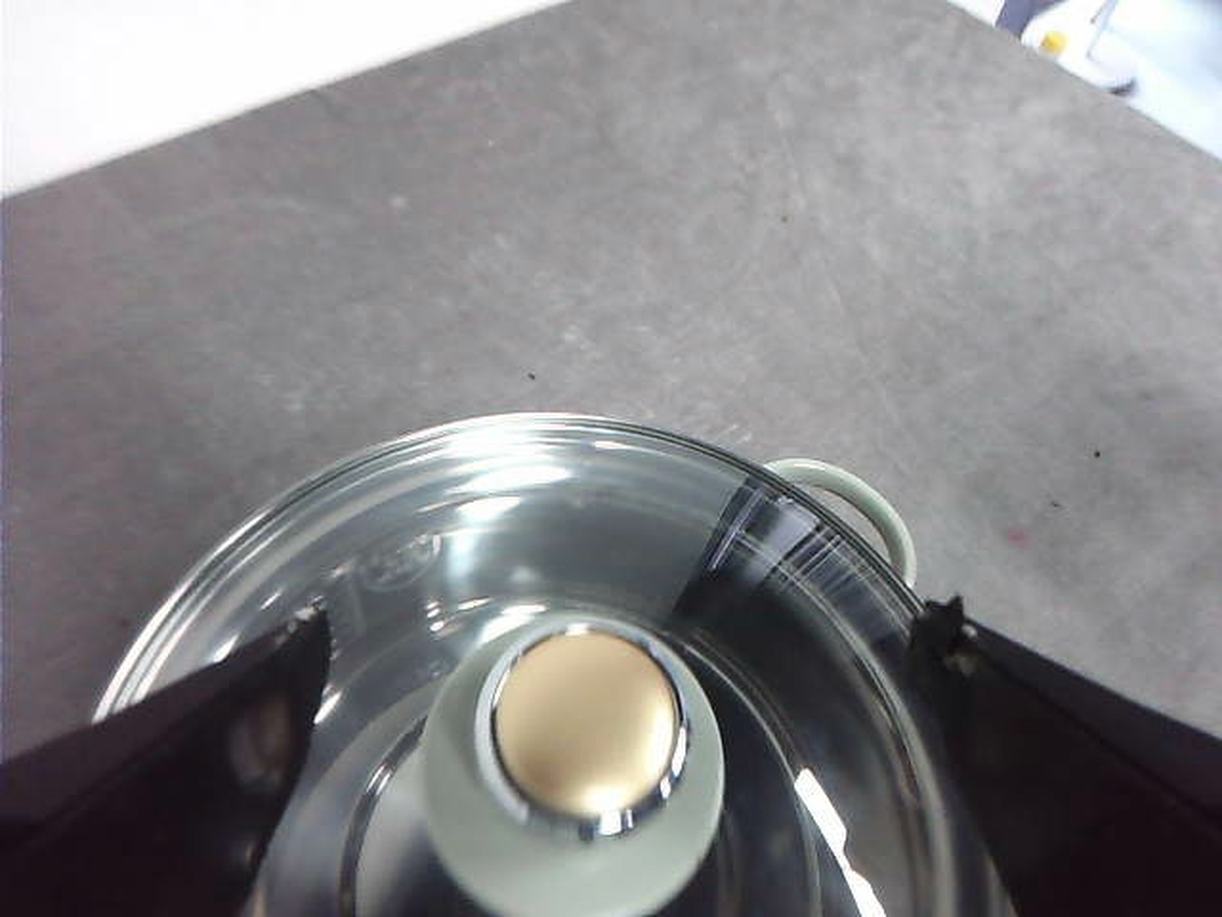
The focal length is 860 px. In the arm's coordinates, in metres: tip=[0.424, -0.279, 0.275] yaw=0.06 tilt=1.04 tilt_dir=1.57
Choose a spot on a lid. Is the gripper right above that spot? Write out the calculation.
Lid: pixel (617, 696)
Where the gripper would land: (593, 779)
Error right in the picture ~ 0.005 m
Error up in the picture ~ 0.018 m
Picture right, in the arm's axes = (cos(yaw), sin(yaw)) = (cos(0.06), sin(0.06)) = (0.998, 0.060)
Picture up, in the arm's axes = (-sin(yaw), cos(yaw)) = (-0.060, 0.998)
Move = error right * picture right + error up * picture up = 0.005 * (0.998, 0.060) + 0.018 * (-0.060, 0.998) = (0.004, 0.018) m
Target = tip + move = (0.424, -0.279) + (0.004, 0.018) = (0.428, -0.261) m
Length of the move = sqrt(0.004**2 + 0.018**2) = 0.018 m
Lined up (within 0.02 m)? 0.018 < 0.02, so yes
